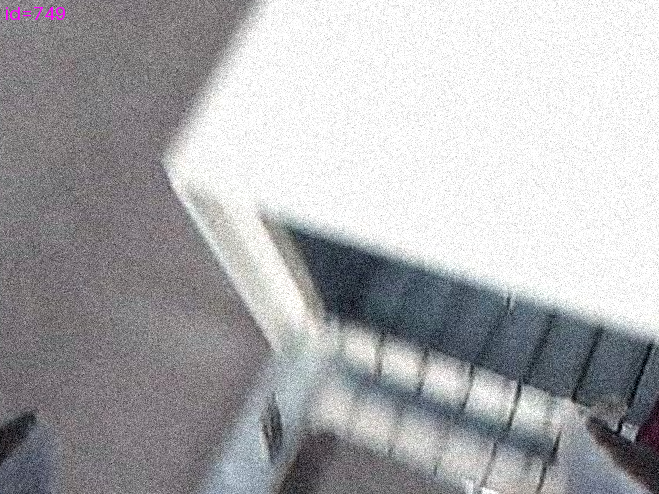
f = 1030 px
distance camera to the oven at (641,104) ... 37.9 cm.
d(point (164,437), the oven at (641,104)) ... 33.1 cm.
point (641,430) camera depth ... 43.3 cm.
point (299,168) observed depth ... 40.1 cm.
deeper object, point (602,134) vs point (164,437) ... Point (164,437).
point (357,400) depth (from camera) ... 54.2 cm.
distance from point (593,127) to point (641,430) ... 13.6 cm.
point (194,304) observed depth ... 62.1 cm.
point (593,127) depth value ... 37.9 cm.
